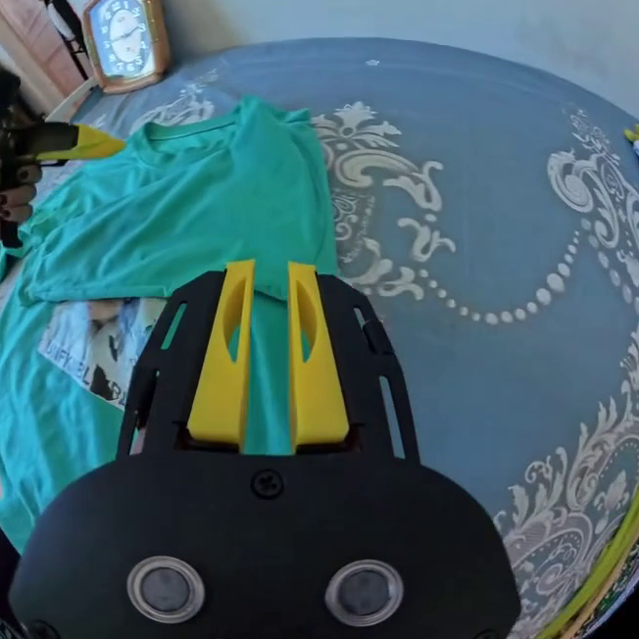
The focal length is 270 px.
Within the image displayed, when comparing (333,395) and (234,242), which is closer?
(333,395)

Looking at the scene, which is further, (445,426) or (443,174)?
(443,174)

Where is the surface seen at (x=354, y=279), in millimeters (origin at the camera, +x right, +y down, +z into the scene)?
(29, -32, 226)

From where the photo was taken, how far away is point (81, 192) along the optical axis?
31.4 centimetres

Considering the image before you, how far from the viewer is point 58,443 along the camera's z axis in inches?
7.74

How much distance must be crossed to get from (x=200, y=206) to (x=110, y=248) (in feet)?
0.433

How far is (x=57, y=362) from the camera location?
0.231 metres

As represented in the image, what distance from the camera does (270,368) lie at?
20.4 cm

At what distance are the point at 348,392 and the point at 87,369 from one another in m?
0.290

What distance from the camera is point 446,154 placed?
248 millimetres

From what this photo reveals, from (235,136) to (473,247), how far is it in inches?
12.15

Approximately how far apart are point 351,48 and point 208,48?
16.14 inches

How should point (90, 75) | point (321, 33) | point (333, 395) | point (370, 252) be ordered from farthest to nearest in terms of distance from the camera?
point (90, 75) > point (321, 33) > point (370, 252) > point (333, 395)

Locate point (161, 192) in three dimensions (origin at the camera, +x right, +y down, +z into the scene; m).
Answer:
(-0.194, -0.154, 0.274)

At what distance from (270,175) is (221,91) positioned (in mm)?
285

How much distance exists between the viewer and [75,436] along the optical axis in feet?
0.656

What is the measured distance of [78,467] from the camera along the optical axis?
0.189 metres

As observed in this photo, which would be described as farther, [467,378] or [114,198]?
[114,198]

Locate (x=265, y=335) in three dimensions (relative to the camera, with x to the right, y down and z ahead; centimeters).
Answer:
(-4.2, 1.3, 21.2)

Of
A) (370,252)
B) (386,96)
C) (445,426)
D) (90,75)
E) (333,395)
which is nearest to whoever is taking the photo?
(333,395)

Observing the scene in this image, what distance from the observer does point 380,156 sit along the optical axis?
0.259 m

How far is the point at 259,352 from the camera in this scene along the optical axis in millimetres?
209

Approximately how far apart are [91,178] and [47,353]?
31.2 centimetres
